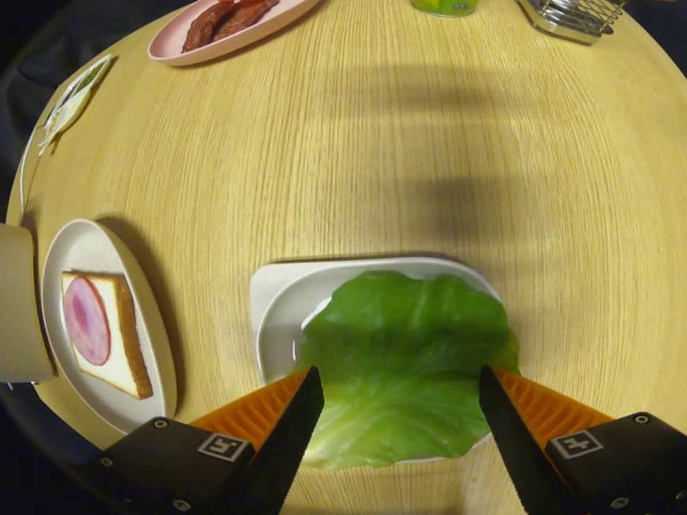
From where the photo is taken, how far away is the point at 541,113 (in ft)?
0.53

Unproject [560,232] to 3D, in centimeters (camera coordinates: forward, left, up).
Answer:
(15.5, -13.3, 1.8)

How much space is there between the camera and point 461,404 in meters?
0.13

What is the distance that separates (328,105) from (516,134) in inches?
5.16

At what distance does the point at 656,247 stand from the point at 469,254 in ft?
0.51

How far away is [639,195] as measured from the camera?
14.3cm

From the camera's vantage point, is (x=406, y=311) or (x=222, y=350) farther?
(x=222, y=350)

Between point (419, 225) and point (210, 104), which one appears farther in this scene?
point (210, 104)

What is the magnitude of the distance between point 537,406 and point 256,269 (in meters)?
0.17

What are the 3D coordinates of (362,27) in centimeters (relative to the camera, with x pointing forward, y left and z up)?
(19.6, -0.3, 22.9)

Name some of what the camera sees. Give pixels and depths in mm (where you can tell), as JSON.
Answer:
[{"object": "white tray", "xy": [281, 301], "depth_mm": 180}, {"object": "beige toaster", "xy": [1, 301]}, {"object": "white plate", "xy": [74, 252]}, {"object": "flat packet", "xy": [74, 100]}, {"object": "large green leaf", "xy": [398, 371], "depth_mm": 143}]

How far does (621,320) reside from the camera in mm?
141

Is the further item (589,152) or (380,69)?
(380,69)

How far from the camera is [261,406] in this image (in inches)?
4.33

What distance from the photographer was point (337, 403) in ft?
0.48

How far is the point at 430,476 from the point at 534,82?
1.144 feet

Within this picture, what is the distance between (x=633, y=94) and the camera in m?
0.15

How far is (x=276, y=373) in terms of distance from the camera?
0.18 meters
